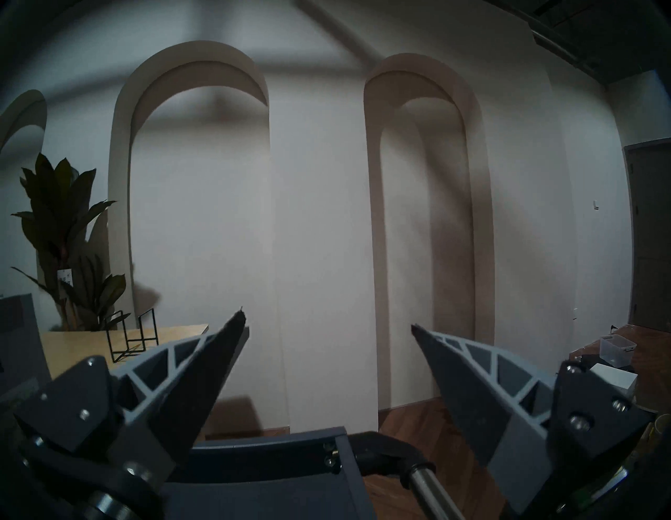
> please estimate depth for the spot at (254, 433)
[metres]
1.38 m.
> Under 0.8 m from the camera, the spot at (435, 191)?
No.
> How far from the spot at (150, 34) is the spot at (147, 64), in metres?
0.20 m.
